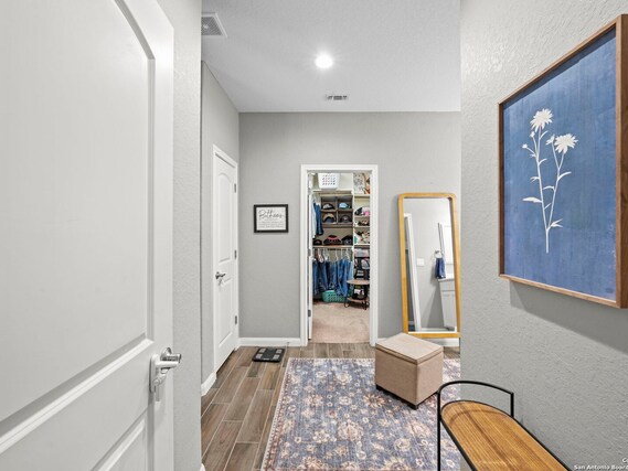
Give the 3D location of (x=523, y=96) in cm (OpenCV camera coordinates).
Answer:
(69, -46, 101)

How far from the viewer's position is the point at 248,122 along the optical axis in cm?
358

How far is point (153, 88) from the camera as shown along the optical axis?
87cm

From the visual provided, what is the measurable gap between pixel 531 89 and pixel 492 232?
1.71 feet

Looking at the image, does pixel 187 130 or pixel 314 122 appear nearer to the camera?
pixel 187 130

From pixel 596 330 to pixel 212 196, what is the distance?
2.61 meters

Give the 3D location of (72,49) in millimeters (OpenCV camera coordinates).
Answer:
(-452, -349, 584)

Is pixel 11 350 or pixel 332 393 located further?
pixel 332 393

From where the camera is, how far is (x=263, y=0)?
6.14 ft

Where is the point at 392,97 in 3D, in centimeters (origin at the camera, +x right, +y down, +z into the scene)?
(80, -141, 316)

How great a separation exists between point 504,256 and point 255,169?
9.61 ft

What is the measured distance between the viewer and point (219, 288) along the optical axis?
2.91 metres

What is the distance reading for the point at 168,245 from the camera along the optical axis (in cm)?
98

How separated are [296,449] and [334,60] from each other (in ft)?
9.11

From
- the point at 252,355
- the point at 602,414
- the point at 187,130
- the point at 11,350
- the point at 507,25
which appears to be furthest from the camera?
the point at 252,355

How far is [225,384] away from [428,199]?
2826 millimetres

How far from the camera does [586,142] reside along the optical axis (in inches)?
30.3

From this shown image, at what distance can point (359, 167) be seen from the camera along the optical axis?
140 inches

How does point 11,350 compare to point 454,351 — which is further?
point 454,351

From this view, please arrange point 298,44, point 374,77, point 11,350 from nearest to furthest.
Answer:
point 11,350
point 298,44
point 374,77

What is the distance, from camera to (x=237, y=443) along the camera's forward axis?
194 centimetres

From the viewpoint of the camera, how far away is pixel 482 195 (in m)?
1.31

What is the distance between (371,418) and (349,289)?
3595 millimetres
